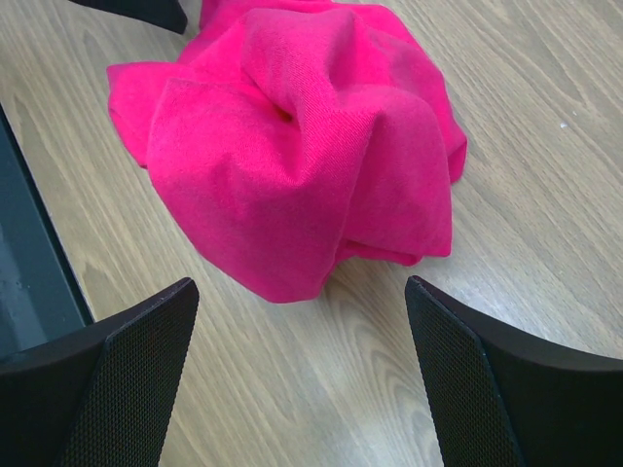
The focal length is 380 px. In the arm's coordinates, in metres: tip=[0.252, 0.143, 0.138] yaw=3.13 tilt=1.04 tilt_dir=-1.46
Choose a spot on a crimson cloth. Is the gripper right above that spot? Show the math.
Crimson cloth: pixel (336, 82)
Where the gripper would land: (323, 287)
Gap right in the picture ≈ 0.018 m
Gap up in the picture ≈ 0.075 m
Picture right, in the arm's axes = (cos(yaw), sin(yaw)) = (cos(3.13), sin(3.13)) = (-1.000, 0.012)
Picture up, in the arm's axes = (-sin(yaw), cos(yaw)) = (-0.012, -1.000)
Move = gap right × picture right + gap up × picture up = 0.018 × (-1.000, 0.012) + 0.075 × (-0.012, -1.000) = (-0.019, -0.075) m
Target = tip + move = (0.252, 0.143) + (-0.019, -0.075) = (0.233, 0.068) m
Distance to move = √((-0.019)² + (-0.075)²) = 0.077 m
Lined up (within 0.02 m)? 0.077 ≥ 0.02, so no
